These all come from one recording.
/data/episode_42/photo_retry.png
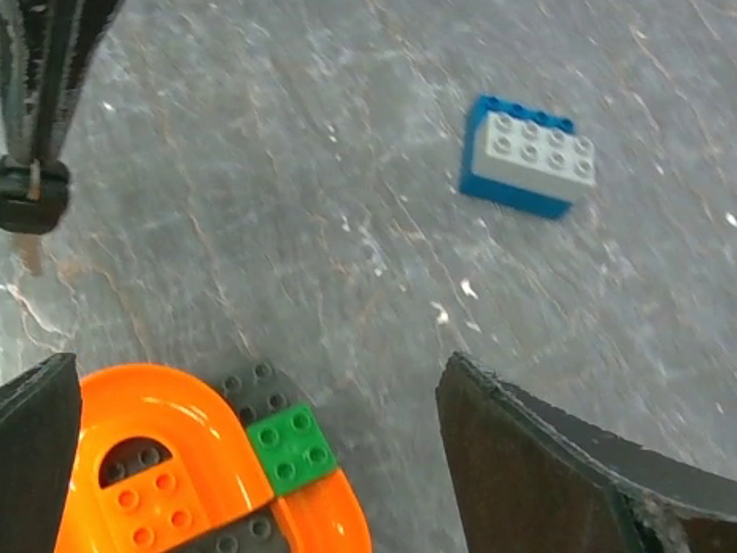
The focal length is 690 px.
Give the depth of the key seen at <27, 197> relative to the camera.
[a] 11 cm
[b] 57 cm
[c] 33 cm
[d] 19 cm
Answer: [d] 19 cm
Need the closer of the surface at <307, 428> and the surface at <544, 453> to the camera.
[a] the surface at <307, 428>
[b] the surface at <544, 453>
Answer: [b] the surface at <544, 453>
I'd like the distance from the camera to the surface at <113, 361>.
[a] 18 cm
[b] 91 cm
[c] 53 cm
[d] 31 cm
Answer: [d] 31 cm
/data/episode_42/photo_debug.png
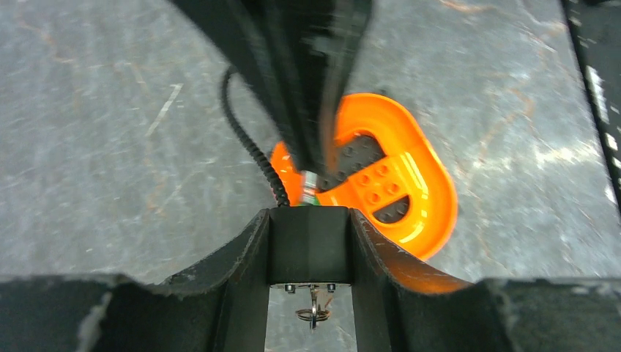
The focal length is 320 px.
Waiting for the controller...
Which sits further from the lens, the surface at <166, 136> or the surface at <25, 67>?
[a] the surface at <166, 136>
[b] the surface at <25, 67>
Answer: [b] the surface at <25, 67>
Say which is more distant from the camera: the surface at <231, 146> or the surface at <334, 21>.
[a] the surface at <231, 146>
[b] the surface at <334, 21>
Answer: [a] the surface at <231, 146>
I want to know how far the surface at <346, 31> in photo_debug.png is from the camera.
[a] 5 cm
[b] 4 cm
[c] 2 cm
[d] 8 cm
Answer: [d] 8 cm
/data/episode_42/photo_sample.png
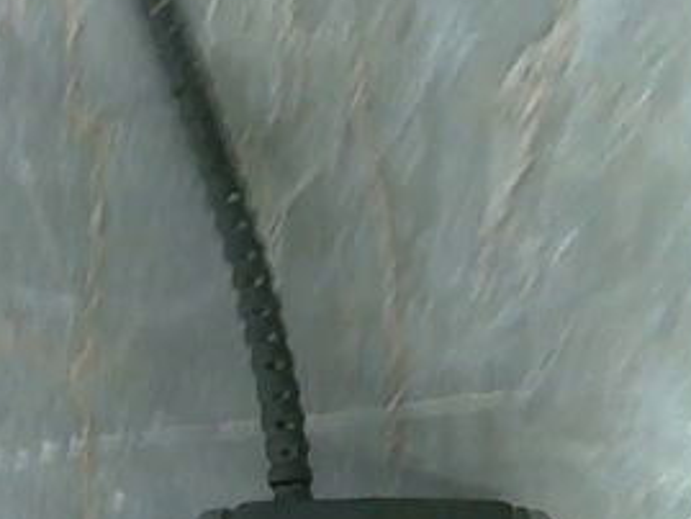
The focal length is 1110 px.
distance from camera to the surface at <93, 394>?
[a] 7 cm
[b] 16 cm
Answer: [b] 16 cm
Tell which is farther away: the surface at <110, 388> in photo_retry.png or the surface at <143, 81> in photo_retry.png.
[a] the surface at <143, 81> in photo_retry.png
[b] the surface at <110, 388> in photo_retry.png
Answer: [a] the surface at <143, 81> in photo_retry.png
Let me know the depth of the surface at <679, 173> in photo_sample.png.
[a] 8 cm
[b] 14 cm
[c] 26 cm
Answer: [b] 14 cm
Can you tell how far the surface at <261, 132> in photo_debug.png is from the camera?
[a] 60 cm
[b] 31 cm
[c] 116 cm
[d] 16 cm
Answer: [b] 31 cm
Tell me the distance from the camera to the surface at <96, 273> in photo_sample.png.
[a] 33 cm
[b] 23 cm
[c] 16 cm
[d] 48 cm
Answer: [c] 16 cm
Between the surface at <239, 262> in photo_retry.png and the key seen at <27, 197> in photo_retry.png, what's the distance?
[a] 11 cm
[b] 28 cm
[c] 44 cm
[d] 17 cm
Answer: [d] 17 cm
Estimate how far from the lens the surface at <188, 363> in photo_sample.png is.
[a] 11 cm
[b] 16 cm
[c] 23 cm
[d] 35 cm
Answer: [b] 16 cm
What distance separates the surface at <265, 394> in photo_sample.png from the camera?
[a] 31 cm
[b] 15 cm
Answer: [b] 15 cm
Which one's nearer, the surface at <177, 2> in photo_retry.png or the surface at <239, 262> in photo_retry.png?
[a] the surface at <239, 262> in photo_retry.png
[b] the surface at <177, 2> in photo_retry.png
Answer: [a] the surface at <239, 262> in photo_retry.png
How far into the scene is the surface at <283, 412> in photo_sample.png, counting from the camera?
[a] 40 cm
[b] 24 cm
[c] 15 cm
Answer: [c] 15 cm
